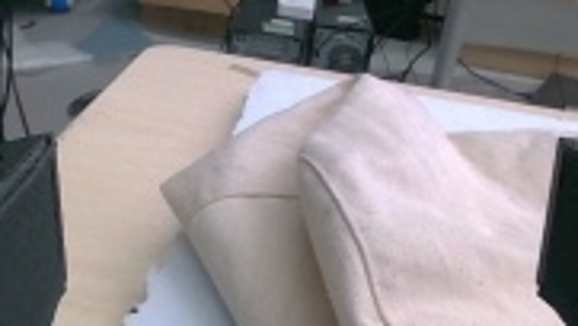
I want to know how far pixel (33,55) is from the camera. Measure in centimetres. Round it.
217 cm
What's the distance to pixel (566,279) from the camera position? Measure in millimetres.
102 mm
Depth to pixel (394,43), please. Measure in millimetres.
2820 mm
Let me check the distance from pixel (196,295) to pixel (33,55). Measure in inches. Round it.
84 in
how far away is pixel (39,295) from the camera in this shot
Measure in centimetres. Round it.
9 cm
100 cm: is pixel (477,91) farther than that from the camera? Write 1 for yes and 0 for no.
1
